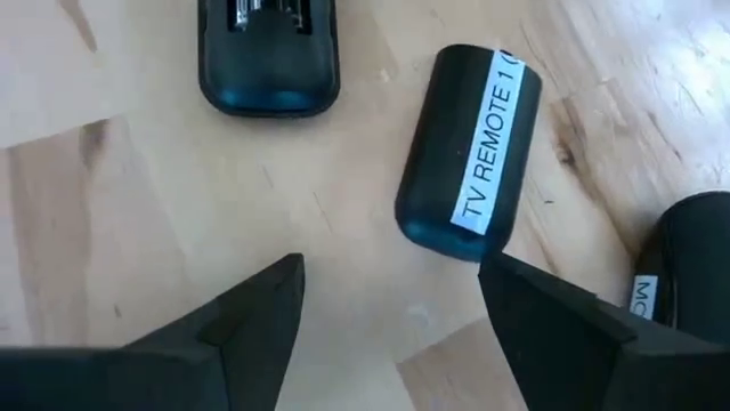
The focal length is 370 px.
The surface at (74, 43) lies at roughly 10.9cm from the camera.
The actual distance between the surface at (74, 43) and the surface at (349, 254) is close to 10.3cm.
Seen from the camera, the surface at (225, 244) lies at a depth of 10.9cm.
